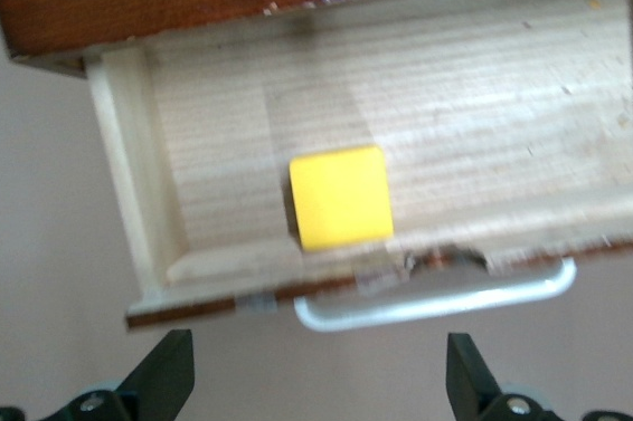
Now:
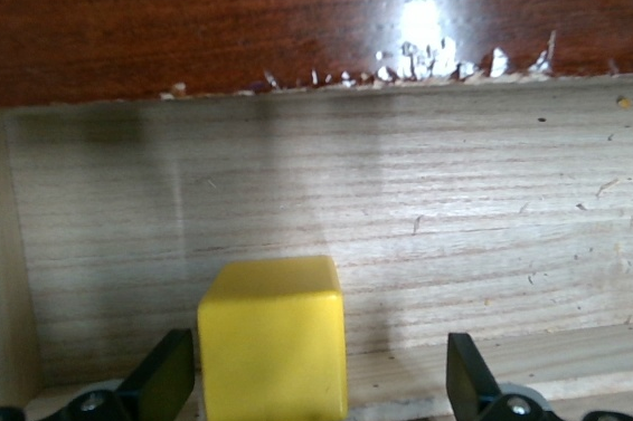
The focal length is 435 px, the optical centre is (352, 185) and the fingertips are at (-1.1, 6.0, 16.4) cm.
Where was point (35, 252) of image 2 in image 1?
[176, 157]
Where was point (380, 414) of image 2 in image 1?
[417, 238]
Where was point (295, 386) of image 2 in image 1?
[357, 212]
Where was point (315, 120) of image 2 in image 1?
[355, 44]
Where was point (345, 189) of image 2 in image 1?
[380, 93]
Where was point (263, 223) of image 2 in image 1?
[324, 124]
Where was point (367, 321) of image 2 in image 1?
[406, 192]
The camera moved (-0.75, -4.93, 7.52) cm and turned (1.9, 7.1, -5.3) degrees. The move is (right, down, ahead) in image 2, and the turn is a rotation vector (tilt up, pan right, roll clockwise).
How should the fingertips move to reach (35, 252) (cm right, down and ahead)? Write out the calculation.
Same point in image 1: (176, 157)
Lens distortion: small
Corrected for the turn = (176, 157) rotated by (-1.9, -7.1, 5.3) degrees = (113, 151)
Shift in y = 151 − 252 = -101 px
Pixels from centre = 151 − 185 = -34 px
Depth = (focal length × move down − pixels from centre × move ahead) / shift = (435 × (-4.93) − (-34) × 7.52) / (-101) = (-2144.55 − (-255.68)) / (-101) = -1888.87 / (-101) = 18.7 cm
Right of the camera ≈ -13.9 cm
Down from the camera ≈ 2.9 cm
From the fingertips = (right, down, depth) − fingertips = (-13.9, 2.9, 18.7) − (-1.1, 6.0, 16.4) = (-12.8, -3.1, 2.3) cm
Between the fingers? no
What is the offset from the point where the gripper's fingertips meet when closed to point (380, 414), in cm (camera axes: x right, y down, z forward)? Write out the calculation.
Same point in image 1: (417, 238)
Lens distortion: small
Corrected for the turn = (417, 238) rotated by (-1.9, -7.1, 5.3) degrees = (357, 255)
Shift in y = 255 − 414 = -159 px
Pixels from centre = 255 − 185 = 70 px
Depth = (focal length × move down − pixels from centre × move ahead) / shift = (435 × (-4.93) − 70 × 7.52) / (-159) = (-2144.55 − 526.4) / (-159) = -2670.95 / (-159) = 16.8 cm
Right of the camera ≈ 1.1 cm
Down from the camera ≈ 9.0 cm
From the fingertips = (right, down, depth) − fingertips = (1.1, 9.0, 16.8) − (-1.1, 6.0, 16.4) = (2.2, 3.0, 0.4) cm
Between the fingers? no
